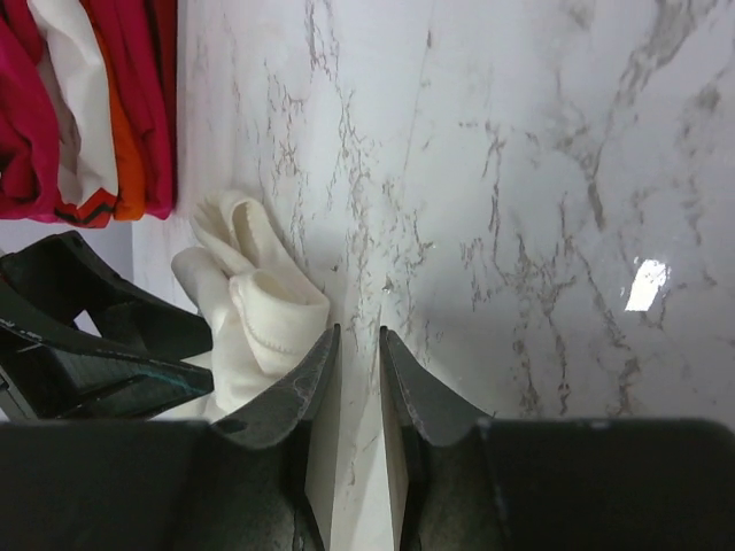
The distance from the fingertips to the cloth at (264, 312) is 66 mm.
